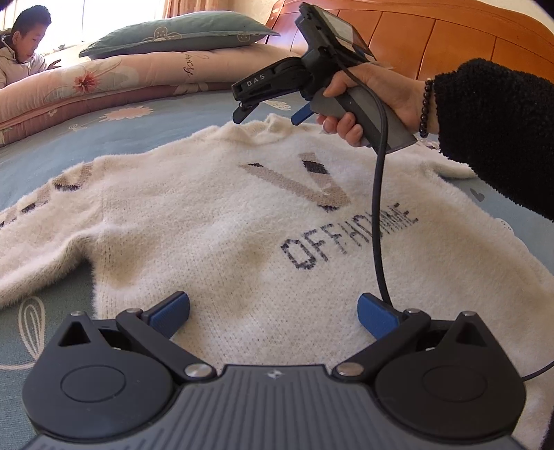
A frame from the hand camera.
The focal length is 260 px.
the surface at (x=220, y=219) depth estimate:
211 mm.
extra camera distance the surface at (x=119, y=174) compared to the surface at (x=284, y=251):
60 mm.
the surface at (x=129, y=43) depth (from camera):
585 mm.
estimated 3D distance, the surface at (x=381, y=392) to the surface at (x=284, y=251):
141 mm.
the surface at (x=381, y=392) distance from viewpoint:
48 mm.
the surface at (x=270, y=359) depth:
122 mm.
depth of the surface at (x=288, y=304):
151 mm.
